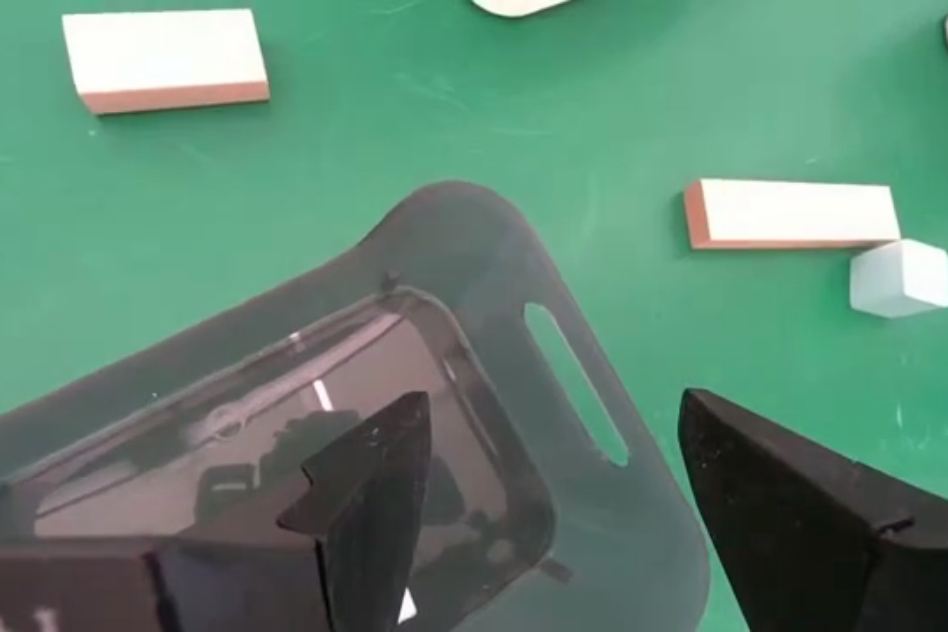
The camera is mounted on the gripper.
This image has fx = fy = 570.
Please estimate how far the dark bin at pixel (464, 376) lies ahead of the gripper tips along its pointing axis.
11 cm
If the jaws kept going straight ahead, would they pass within 2 cm of the dark bin at pixel (464, 376)? Answer yes or no.
No
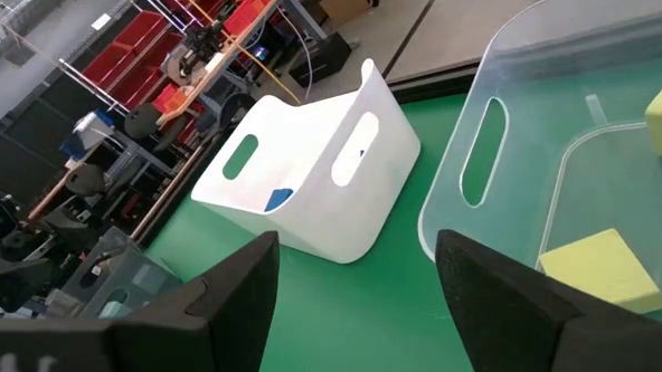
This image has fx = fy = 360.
Please estimate how far the yellow block at pixel (595, 267) lies ahead of the gripper tips along its pointing axis.
2 cm
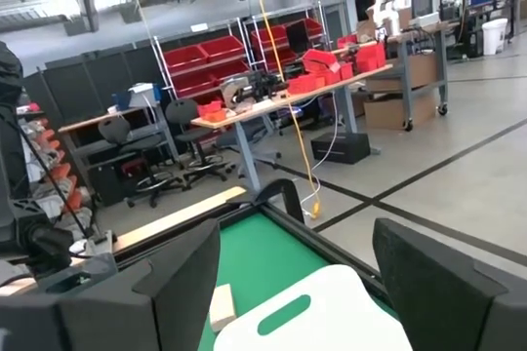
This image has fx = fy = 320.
Please estimate how far the white bin at pixel (312, 312) lies ahead of the gripper tips along its pointing axis.
13 cm
